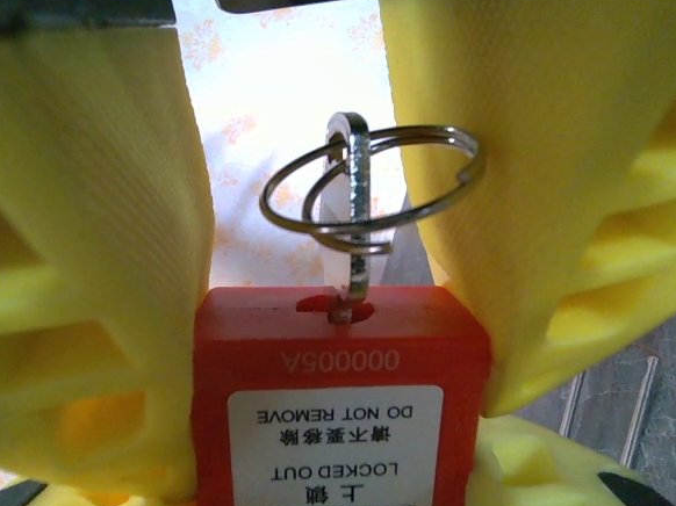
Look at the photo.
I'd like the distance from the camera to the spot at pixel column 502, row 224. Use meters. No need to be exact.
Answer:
0.05 m
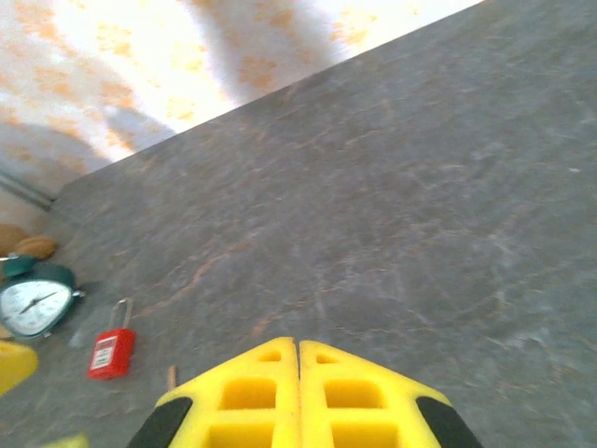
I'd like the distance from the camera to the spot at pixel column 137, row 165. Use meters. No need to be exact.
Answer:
0.62 m
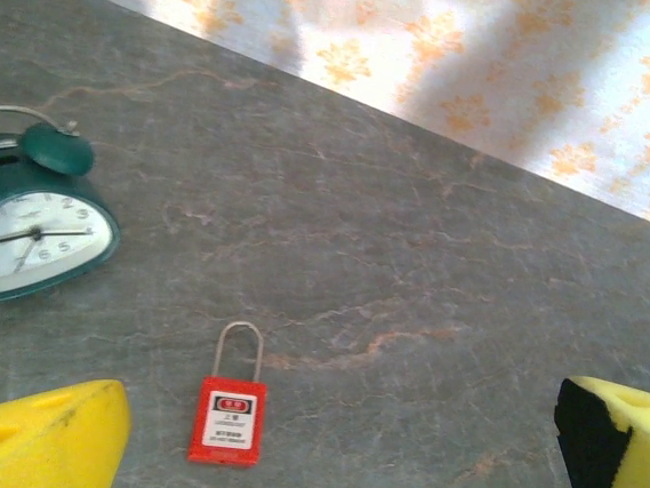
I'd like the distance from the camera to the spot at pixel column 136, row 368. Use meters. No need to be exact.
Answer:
0.28 m
